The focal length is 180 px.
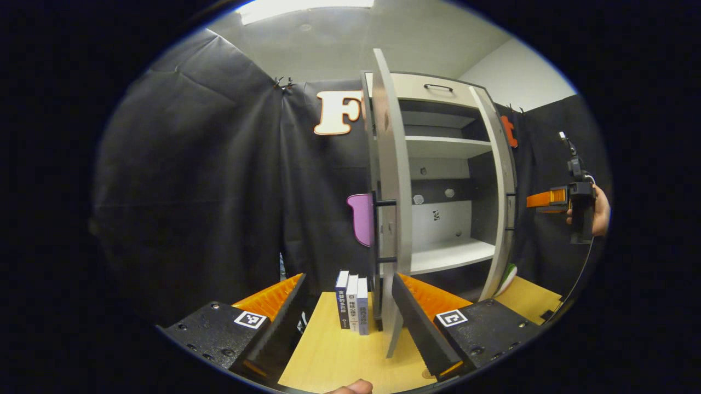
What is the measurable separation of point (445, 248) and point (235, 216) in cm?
78.3

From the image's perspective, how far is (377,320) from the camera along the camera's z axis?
0.533 m

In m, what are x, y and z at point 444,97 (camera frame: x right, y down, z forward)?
(0.325, -0.402, 0.434)

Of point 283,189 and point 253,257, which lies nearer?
point 253,257

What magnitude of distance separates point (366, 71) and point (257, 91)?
0.468 metres

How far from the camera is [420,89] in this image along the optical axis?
43.9 centimetres

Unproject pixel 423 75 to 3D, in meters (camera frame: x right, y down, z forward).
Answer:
(0.267, -0.520, 0.438)

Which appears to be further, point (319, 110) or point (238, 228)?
point (319, 110)

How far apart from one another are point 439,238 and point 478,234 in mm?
196

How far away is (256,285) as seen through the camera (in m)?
0.505

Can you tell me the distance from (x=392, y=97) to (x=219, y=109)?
520 mm

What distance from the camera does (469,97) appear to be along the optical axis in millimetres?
424

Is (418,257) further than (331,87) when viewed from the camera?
No

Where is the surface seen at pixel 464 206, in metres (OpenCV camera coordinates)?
(0.528, 0.033, 0.686)

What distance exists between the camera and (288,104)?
0.773 m

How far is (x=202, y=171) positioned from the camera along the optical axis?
350 mm

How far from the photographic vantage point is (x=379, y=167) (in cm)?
40.6

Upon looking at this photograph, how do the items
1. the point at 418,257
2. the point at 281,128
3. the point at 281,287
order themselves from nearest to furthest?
the point at 281,287, the point at 418,257, the point at 281,128

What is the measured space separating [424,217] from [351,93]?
78.1 cm

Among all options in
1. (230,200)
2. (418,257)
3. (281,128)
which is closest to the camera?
(230,200)

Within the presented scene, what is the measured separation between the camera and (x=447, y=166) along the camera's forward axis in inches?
27.00

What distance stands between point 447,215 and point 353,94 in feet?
2.675

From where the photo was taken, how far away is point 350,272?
0.854 metres
